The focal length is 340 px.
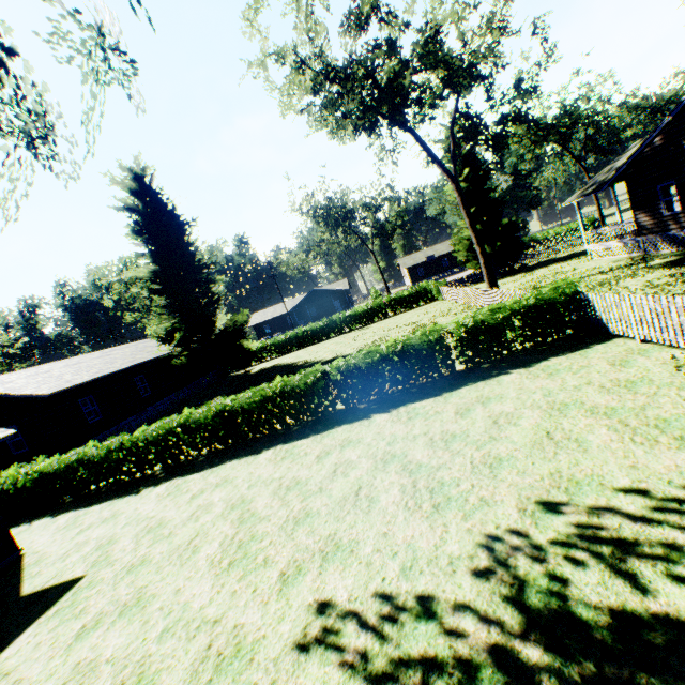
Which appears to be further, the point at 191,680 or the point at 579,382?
the point at 579,382

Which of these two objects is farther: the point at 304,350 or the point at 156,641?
the point at 304,350

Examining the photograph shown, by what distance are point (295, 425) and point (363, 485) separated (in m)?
5.98

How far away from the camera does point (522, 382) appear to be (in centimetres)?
948

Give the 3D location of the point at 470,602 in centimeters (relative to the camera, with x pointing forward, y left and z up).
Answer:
(416, -155, -315)

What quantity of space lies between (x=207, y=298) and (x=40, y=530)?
71.6ft

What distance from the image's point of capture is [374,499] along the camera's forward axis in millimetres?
6820

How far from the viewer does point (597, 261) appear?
23.5 metres

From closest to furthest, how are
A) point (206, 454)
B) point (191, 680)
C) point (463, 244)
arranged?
1. point (191, 680)
2. point (206, 454)
3. point (463, 244)

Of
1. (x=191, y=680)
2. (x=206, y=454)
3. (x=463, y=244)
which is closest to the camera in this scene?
(x=191, y=680)

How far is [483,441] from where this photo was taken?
7398 millimetres

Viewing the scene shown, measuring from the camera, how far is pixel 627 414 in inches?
256

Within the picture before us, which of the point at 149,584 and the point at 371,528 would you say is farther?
the point at 149,584

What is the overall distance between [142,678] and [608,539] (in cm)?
653

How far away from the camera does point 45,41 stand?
36.0 ft

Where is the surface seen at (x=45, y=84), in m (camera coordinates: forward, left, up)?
(9.95, 8.62, 7.51)

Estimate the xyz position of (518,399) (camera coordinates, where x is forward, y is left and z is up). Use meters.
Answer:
(8.62, -4.43, -1.44)

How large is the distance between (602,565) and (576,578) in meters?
0.35

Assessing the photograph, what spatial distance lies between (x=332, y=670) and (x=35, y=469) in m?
16.3

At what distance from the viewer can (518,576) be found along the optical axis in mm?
4250

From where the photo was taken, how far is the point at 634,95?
59344 mm

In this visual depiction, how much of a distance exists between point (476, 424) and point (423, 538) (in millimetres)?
3600

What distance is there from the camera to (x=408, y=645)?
393cm
